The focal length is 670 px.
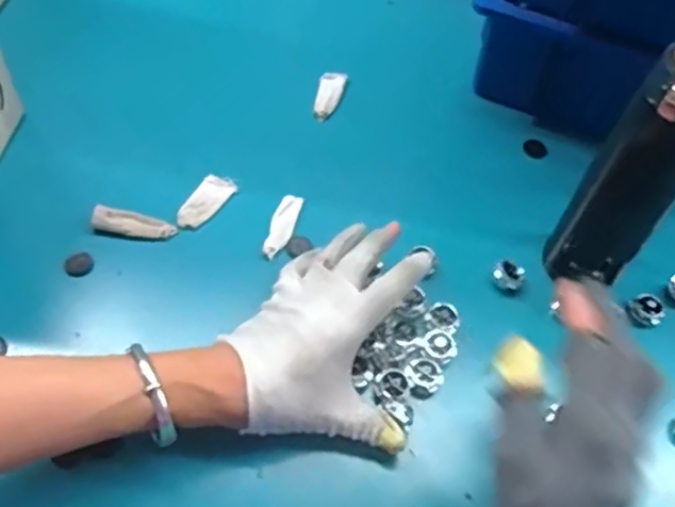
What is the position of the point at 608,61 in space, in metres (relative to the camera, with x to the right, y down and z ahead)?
(0.225, -0.160, 0.557)

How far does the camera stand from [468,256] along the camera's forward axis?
0.56m

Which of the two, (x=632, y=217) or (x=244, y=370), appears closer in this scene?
(x=244, y=370)

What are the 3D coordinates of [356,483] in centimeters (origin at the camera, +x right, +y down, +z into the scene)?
(1.3, 15.5, 45.3)

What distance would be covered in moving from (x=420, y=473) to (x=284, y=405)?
0.11m

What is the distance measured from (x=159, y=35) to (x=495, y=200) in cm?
37.7

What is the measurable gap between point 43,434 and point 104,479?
0.240 feet

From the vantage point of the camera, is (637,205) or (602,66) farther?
(602,66)

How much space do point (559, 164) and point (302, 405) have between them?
342mm

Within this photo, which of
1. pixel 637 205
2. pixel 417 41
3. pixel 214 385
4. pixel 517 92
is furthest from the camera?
pixel 417 41

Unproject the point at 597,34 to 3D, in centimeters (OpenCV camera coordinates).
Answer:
(21.2, -17.8, 54.7)

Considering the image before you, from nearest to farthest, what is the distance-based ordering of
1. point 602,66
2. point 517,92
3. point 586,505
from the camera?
point 586,505
point 602,66
point 517,92

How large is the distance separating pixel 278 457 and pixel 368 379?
8.1 cm

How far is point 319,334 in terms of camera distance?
441 mm

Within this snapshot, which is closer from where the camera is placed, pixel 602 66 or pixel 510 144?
pixel 602 66

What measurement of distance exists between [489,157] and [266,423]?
33.9 cm

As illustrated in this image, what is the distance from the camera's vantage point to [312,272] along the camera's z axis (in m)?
0.50

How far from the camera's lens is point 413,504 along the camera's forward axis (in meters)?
0.45

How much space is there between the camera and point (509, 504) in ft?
1.14

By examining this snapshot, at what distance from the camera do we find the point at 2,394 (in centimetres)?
36.4

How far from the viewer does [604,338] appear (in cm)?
37.4

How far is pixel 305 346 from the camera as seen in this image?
43.8 centimetres

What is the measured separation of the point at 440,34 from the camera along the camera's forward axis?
2.356 feet
